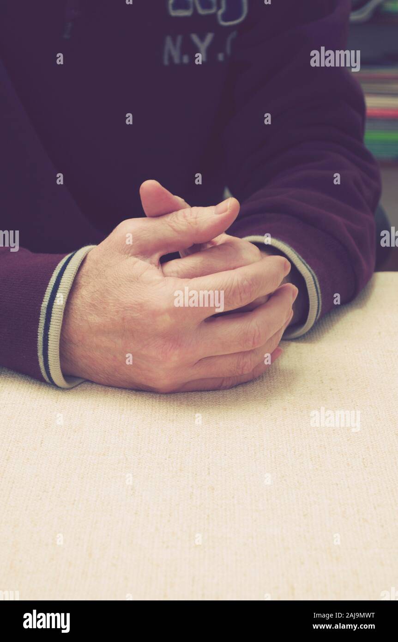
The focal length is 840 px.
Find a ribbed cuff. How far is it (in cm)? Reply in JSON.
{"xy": [55, 319], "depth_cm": 53.7}
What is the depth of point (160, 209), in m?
0.55
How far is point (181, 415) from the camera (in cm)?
52.5
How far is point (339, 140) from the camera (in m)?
0.73
